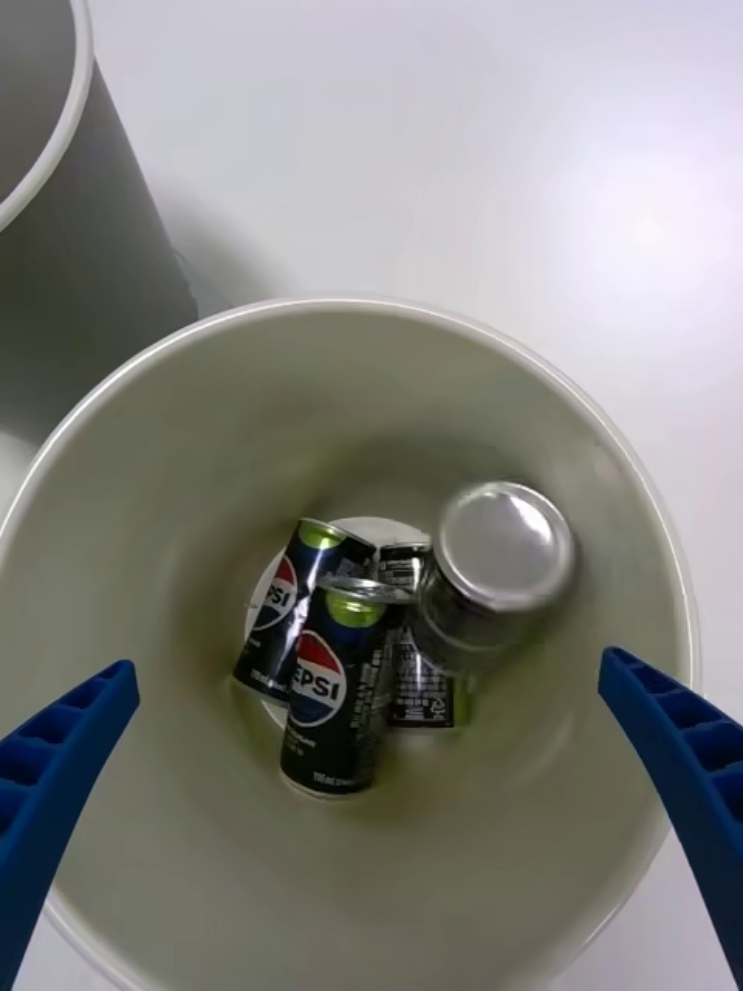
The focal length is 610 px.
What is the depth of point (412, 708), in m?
0.325
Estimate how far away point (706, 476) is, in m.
0.404
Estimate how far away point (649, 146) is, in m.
0.474
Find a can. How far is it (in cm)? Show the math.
Position in the image: (267, 658)
Opposite edges: (259, 693), (341, 529)
Span in the image = √((341 - 259)² + (693 - 529)²) = 183 px
Actual span ≈ 10.2 cm
Depth = focal length × actual span / span in the image = 610 × 10.2 / 183 = 34.0 cm
